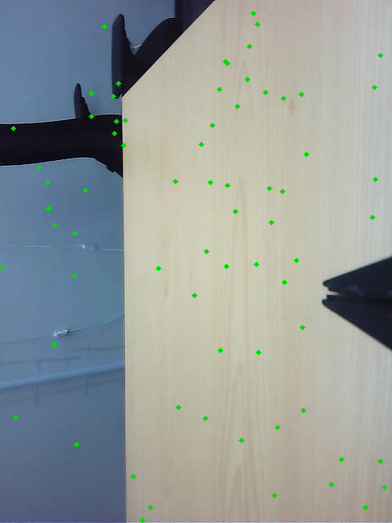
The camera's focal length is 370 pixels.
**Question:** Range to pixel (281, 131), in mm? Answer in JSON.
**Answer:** {"answer_mm": 336}

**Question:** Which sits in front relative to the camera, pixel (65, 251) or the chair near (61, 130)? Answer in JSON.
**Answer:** {"answer": "chair near (61, 130)"}

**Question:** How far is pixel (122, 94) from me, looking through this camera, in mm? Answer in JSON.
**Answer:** {"answer_mm": 1243}

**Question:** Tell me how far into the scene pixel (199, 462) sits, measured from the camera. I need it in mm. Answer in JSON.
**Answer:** {"answer_mm": 476}

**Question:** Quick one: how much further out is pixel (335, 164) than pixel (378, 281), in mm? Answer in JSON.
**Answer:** {"answer_mm": 207}

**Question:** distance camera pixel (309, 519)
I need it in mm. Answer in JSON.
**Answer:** {"answer_mm": 312}

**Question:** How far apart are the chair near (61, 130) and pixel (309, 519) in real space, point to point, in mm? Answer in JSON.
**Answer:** {"answer_mm": 1307}

